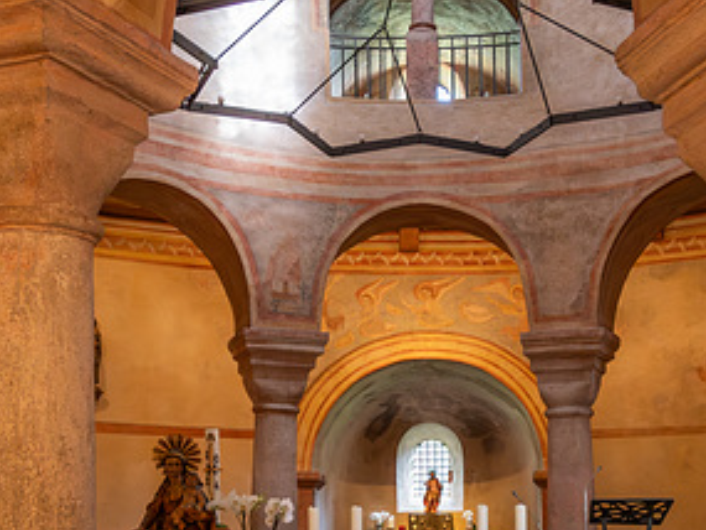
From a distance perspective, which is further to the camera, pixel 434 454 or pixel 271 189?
pixel 434 454

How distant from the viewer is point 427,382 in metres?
19.7

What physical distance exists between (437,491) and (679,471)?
6333mm

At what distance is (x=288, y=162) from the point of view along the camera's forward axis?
13235 millimetres

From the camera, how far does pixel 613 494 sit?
653 inches

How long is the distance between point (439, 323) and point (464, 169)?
4745mm

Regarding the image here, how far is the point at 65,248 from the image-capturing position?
531 centimetres

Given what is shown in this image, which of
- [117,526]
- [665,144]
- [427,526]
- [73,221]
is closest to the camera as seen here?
[73,221]

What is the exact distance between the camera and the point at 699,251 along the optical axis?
55.7 feet

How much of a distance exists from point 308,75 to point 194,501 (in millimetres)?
6247

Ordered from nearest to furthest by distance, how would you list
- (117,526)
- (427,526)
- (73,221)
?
1. (73,221)
2. (427,526)
3. (117,526)

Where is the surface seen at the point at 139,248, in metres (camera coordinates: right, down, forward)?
(-2.80, -0.20, 17.28)

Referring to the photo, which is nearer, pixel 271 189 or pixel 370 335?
pixel 271 189

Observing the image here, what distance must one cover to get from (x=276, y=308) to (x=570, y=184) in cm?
320

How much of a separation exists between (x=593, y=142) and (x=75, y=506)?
29.1 feet

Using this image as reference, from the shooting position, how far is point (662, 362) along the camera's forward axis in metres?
17.0

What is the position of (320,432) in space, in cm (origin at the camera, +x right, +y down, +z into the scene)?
(-45, 236, 1809)

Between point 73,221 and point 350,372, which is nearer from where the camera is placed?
point 73,221

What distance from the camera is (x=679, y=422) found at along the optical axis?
16694 mm

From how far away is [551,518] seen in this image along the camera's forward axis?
12.3 metres

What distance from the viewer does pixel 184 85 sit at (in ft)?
19.6

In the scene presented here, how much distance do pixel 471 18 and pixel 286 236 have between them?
9.11m

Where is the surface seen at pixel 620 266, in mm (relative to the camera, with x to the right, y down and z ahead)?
(2730, 11, 13024)
